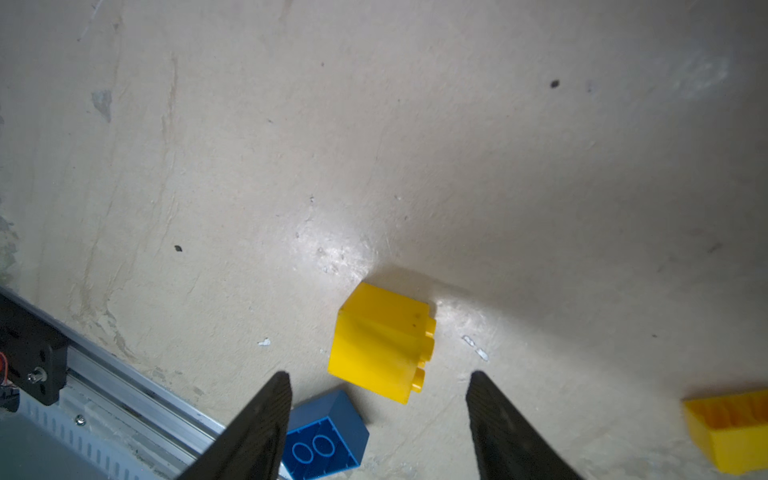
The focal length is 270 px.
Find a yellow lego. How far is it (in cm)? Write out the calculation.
Position in the image: (382, 347)
Opposite edges: (336, 327), (430, 359)
Size in the image = √((430 - 336)² + (359 - 327)²) = 99 px
Real size ≈ 4.5 cm
Distance from the camera = focal length × real size / size in the image = 270 × 4.5 / 99 = 12.3 cm
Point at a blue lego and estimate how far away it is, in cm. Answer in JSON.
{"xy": [326, 439], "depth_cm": 15.4}
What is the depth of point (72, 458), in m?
0.27
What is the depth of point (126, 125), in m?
0.17
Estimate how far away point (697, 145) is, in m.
0.10
